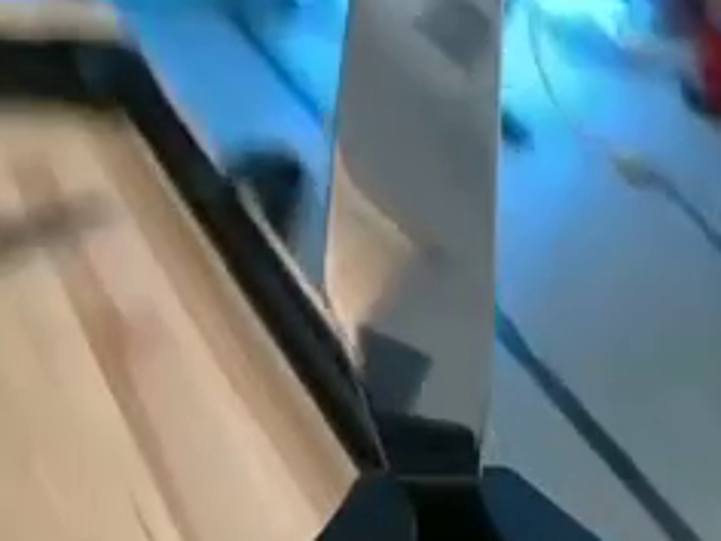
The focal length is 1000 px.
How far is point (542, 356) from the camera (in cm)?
230.5
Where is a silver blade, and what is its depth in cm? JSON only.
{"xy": [417, 151], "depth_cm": 10.6}
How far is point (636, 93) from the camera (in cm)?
415.3
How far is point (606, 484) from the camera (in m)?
2.02
